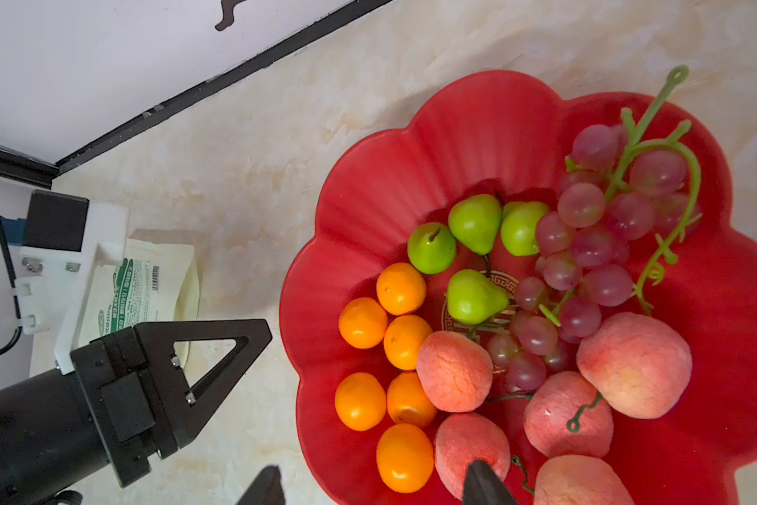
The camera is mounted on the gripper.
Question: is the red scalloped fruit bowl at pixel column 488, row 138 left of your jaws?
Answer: No

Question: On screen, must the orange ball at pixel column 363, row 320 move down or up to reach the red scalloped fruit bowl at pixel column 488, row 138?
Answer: Up

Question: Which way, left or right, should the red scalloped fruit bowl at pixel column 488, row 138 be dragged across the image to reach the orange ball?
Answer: Left

